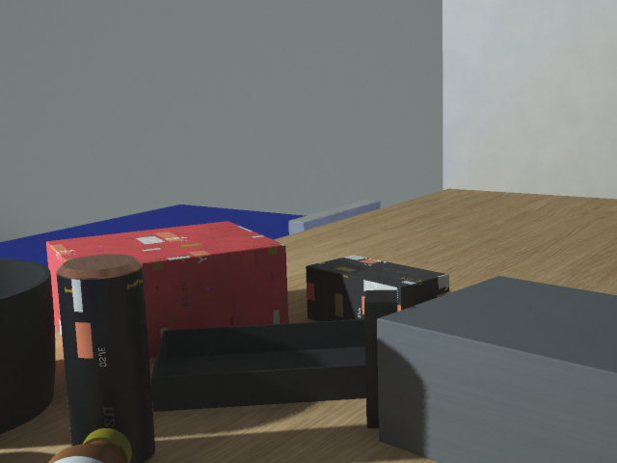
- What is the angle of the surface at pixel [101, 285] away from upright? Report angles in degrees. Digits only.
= 0
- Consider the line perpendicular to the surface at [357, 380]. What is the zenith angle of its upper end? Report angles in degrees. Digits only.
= 90
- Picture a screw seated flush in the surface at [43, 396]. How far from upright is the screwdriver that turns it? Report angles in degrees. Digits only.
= 81
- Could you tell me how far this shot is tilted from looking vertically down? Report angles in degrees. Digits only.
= 79
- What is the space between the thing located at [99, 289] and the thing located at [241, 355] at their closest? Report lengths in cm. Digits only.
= 5.5
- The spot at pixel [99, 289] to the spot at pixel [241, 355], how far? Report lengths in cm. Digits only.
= 26.2
